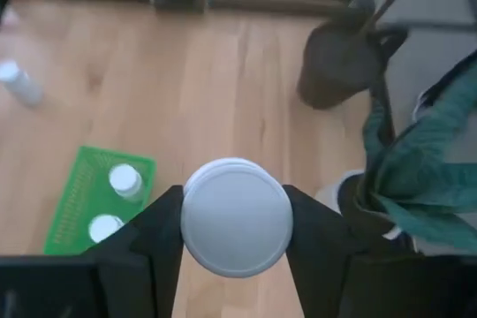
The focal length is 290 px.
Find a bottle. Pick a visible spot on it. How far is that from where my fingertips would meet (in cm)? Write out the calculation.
Where the fingertips would meet: pixel (227, 207), depth ≈ 10.9 cm
Bottle: pixel (11, 75), depth ≈ 43.0 cm
Forward = object depth - fingertip depth = 43.0 - 10.9 = 32.1 cm
Right of the fingertips ≈ -29.5 cm
Down from the fingertips ≈ -14.5 cm
Straight-line distance = √(forward² + right² + down²) = √(32.1² + (-29.5)² + (-14.5)²) = 45.9 cm
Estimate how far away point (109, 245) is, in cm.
6.5
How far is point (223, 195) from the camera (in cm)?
9.1
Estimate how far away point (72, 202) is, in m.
0.421
